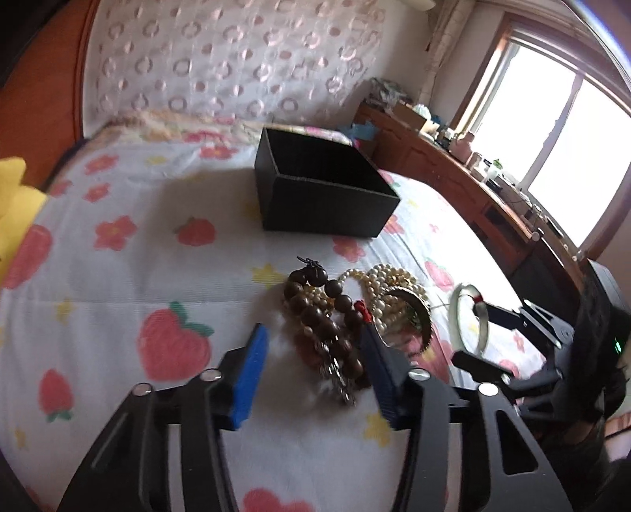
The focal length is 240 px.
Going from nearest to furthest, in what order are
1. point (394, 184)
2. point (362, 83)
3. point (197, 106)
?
point (394, 184)
point (197, 106)
point (362, 83)

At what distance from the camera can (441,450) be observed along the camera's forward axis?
0.135 feet

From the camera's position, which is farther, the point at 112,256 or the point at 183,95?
the point at 183,95

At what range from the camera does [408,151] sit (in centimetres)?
153.3

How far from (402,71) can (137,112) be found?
2.225m

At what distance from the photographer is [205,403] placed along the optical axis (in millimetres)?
60

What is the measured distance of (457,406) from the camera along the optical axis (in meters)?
0.061

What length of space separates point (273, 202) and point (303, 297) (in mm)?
84

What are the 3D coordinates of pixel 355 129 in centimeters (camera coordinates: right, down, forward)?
(31.4, -107.1, 164.6)

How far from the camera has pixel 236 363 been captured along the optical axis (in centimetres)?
8.4

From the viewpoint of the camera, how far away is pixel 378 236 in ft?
0.887

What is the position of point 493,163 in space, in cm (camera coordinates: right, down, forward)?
(122.7, -71.8, 122.1)

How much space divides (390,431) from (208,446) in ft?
0.436

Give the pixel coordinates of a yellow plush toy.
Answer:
(16, 197)

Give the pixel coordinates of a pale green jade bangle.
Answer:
(467, 315)

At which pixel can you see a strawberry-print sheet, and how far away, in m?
[118,315], 0.118 m

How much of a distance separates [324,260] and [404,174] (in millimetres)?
1663

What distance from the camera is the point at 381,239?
26.9cm

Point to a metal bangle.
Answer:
(418, 311)

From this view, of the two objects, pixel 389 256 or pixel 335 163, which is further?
pixel 335 163

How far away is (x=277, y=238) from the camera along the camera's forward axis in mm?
213

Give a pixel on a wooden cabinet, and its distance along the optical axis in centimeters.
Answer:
(454, 173), 123.7 centimeters

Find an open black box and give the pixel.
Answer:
(327, 197)
